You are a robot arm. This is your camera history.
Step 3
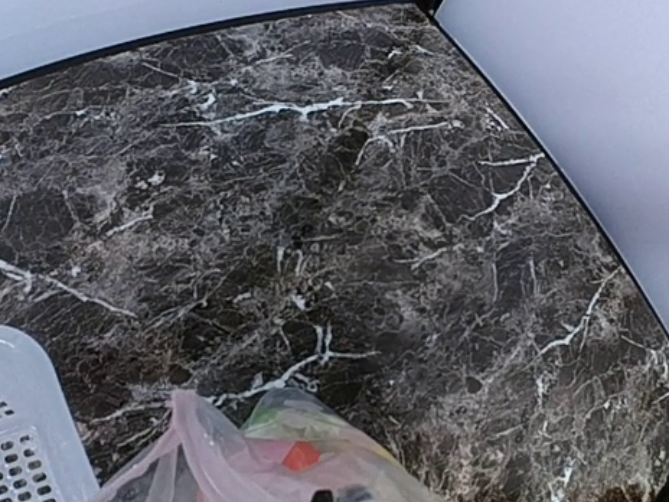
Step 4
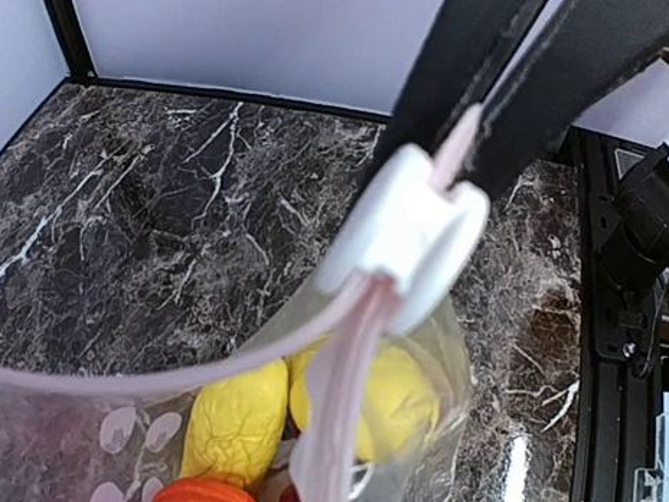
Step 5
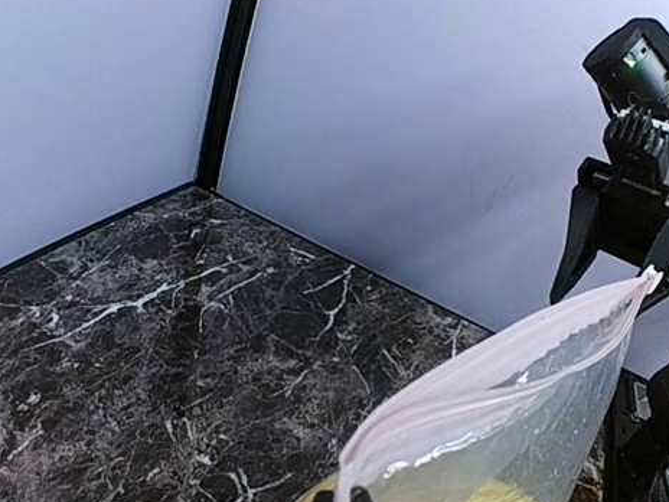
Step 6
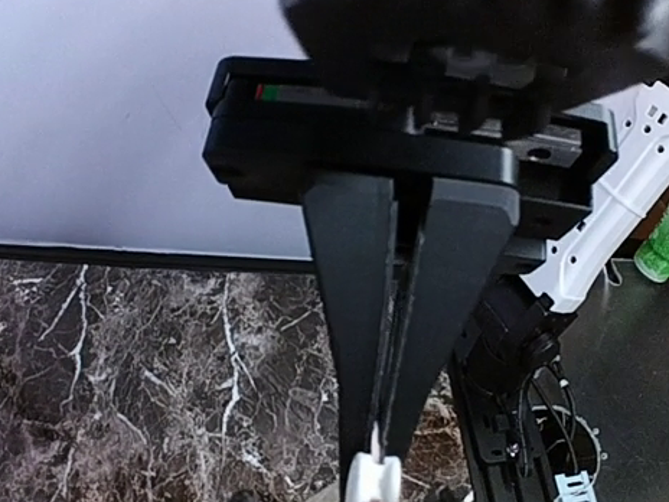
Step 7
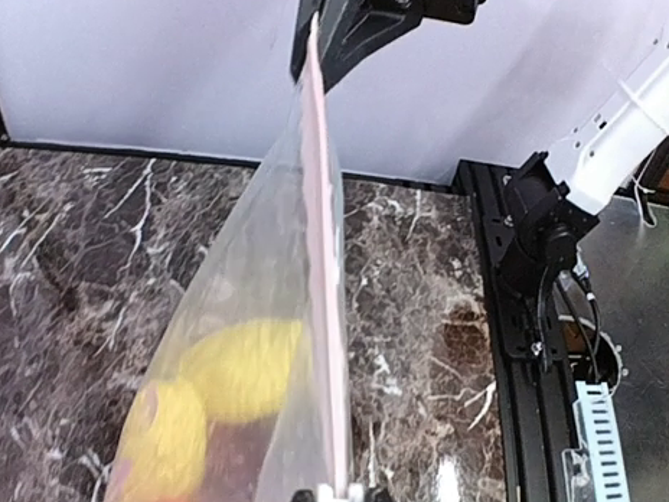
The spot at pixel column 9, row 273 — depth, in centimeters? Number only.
45.7
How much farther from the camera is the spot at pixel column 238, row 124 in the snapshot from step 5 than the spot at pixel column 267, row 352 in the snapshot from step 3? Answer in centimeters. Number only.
42.4
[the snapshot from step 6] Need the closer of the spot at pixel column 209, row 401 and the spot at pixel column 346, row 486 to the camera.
spot at pixel column 346, row 486
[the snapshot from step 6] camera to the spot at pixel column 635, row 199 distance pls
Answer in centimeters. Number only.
32.2
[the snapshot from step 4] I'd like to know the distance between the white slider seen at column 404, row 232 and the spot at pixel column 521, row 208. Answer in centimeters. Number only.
48.6
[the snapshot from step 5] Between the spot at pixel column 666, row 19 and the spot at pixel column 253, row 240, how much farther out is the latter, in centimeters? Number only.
21.4
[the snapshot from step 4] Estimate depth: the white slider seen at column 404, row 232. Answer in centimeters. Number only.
4.2
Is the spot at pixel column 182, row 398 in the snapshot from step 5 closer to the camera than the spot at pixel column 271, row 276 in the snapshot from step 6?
Yes
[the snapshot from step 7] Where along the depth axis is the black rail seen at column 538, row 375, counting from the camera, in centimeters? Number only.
45.1
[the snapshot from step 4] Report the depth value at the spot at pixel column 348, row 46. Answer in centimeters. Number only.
57.1
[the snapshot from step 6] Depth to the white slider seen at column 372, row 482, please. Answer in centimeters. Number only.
9.6
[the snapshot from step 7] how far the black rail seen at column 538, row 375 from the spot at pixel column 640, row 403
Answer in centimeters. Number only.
12.3
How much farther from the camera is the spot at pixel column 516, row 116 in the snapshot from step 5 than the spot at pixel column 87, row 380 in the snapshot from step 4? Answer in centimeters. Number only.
24.4
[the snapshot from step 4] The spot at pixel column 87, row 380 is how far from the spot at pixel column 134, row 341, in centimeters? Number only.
5.5
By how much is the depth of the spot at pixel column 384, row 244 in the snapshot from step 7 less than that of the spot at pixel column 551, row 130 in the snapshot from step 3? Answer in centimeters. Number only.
9.8
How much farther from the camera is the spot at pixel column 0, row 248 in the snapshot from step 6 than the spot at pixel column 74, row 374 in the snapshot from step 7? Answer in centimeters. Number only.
15.3
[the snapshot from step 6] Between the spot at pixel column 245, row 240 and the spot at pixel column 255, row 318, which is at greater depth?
spot at pixel column 245, row 240
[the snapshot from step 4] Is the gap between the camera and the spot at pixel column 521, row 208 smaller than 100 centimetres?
Yes
